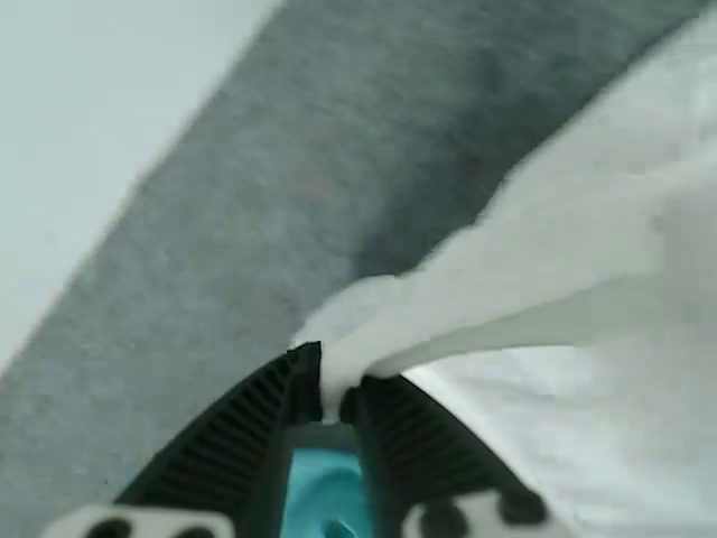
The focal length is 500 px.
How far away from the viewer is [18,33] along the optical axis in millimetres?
262

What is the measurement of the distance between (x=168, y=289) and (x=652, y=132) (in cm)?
29.7

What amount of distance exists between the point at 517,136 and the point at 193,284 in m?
0.222

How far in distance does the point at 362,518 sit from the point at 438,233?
0.142 m

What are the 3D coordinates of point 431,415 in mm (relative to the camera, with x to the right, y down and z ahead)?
(15, 29, 99)

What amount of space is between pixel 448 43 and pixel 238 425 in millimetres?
240

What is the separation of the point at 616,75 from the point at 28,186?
1.144ft

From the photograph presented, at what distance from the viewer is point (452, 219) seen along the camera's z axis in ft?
0.858

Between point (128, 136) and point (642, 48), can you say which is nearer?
point (642, 48)

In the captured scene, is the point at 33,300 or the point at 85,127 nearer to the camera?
the point at 85,127

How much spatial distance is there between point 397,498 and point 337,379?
4.0 centimetres

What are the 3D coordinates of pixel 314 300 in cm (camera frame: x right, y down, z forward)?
(-2.5, 1.8, 29.5)

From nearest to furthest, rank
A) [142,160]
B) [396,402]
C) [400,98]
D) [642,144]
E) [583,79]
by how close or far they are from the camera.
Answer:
1. [396,402]
2. [642,144]
3. [583,79]
4. [400,98]
5. [142,160]

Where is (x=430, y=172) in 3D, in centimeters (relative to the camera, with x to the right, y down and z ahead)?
(3.9, -5.2, 26.9)

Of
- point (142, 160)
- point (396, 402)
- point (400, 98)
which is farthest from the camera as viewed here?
point (142, 160)

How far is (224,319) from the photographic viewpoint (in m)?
0.325

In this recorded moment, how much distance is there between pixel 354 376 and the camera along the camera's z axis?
0.119m

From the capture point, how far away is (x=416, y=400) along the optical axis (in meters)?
0.105

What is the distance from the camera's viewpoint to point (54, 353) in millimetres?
401

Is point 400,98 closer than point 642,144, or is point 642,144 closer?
point 642,144

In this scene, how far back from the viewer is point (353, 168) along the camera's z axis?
0.290 metres

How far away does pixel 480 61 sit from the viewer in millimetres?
261

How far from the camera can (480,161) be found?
10.12 inches
